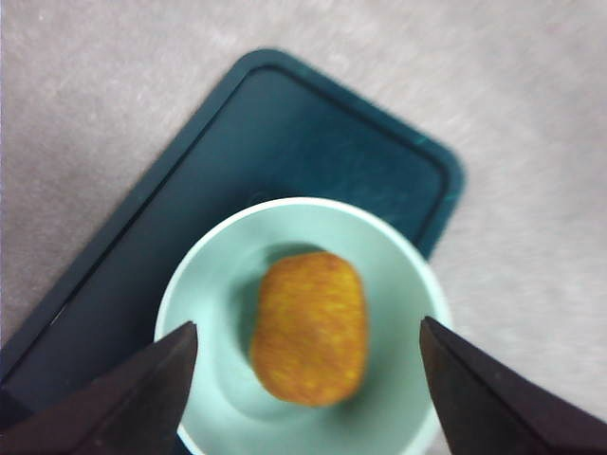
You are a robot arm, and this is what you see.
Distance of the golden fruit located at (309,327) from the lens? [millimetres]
189
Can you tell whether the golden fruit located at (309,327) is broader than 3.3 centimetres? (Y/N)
Y
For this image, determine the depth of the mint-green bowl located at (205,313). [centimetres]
21.1
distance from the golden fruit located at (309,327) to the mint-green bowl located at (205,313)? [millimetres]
55
